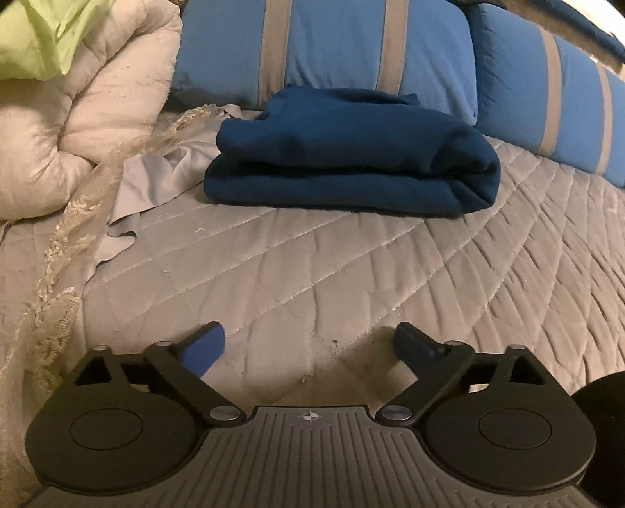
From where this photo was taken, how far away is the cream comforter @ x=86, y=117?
23.3 centimeters
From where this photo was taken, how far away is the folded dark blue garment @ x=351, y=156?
19.8 centimeters
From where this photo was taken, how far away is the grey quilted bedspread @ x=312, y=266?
18.4 centimeters
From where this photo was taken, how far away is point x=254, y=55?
37.4 centimeters
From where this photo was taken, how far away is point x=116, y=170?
24.7 centimeters
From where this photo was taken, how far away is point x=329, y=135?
19.1 centimeters
